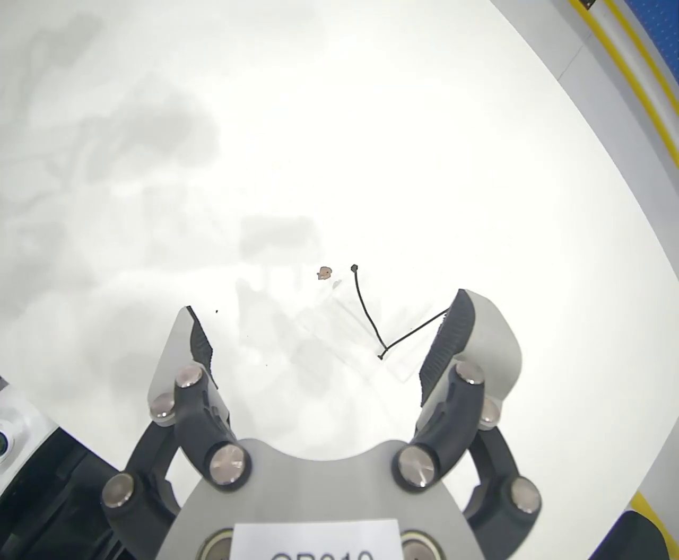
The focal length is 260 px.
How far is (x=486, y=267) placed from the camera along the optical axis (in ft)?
0.902

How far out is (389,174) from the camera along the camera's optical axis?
0.259 metres

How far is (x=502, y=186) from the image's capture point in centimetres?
28.2

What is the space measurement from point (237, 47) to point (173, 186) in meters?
0.139

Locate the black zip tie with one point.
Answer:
[381, 356]

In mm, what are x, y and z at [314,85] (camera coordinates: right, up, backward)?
(-23, 170, -242)

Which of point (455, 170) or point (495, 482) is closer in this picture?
point (495, 482)

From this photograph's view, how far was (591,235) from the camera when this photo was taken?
302 mm

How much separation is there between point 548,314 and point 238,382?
334 millimetres

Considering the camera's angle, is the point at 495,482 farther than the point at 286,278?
No

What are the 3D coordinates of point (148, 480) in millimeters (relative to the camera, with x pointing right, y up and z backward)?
(-51, -57, -63)

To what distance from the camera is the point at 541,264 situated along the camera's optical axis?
288mm

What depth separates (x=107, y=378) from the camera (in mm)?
186

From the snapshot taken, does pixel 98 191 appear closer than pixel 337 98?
Yes

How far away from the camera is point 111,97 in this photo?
0.667 feet

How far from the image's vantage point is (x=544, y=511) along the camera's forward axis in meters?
0.272

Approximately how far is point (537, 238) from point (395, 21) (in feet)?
0.912

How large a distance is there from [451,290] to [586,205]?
0.214 m
